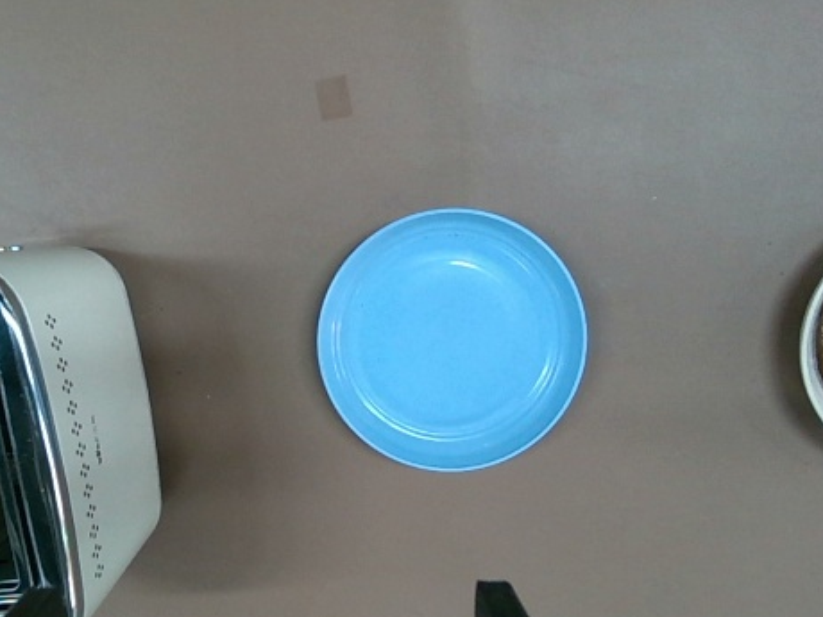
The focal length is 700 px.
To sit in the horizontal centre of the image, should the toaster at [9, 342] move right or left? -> Right
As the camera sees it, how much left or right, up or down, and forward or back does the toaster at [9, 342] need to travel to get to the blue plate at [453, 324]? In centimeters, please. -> 26.9 cm to the right, 1.2 cm up and 15.4 cm forward
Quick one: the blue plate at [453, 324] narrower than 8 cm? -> No
